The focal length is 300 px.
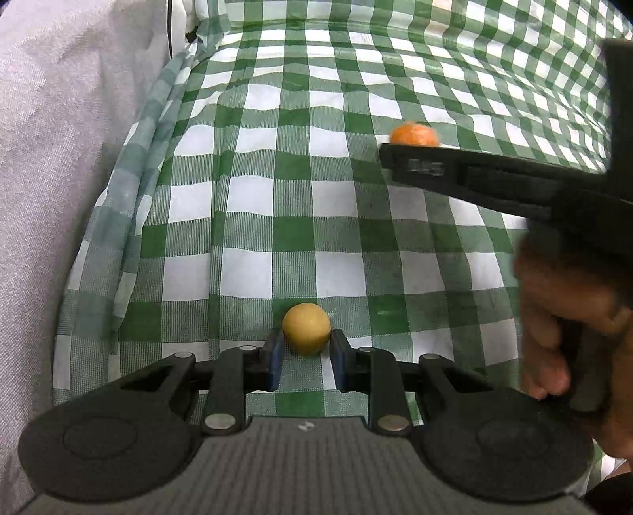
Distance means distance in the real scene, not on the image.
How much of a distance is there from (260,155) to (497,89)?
1.215 feet

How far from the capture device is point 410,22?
314 mm

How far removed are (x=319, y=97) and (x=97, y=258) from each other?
0.791 feet

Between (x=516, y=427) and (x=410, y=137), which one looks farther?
(x=410, y=137)

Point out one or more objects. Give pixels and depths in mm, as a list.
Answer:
- yellow fruit (306, 328): 146 mm
- checked cloth (285, 190): 215 mm
- orange fruit (414, 135): 195 mm

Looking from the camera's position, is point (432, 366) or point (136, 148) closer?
point (432, 366)

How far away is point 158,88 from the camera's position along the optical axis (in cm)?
21.8

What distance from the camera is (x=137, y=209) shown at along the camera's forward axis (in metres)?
0.188

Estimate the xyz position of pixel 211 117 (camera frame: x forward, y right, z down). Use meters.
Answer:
(0.231, -0.088, -0.133)

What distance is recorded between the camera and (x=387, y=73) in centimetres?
29.2

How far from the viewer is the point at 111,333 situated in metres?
0.151

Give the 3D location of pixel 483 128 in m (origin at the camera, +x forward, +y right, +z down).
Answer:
(0.272, 0.203, -0.158)

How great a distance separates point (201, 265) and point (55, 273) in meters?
0.098

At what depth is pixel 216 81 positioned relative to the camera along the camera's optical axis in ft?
0.878

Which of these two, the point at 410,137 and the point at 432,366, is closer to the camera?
the point at 432,366

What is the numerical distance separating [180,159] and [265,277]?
0.123 m

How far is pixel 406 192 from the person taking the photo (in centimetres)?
22.9

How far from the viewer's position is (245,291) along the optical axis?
18.2cm
